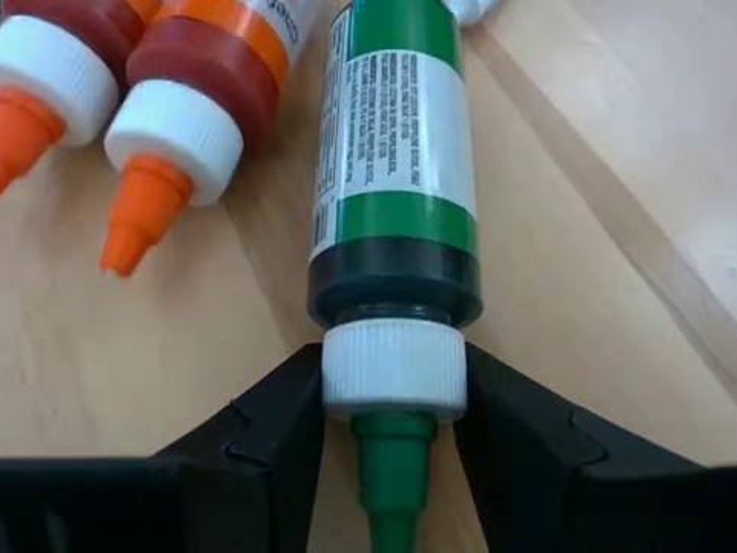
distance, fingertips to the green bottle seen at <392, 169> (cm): 4.3
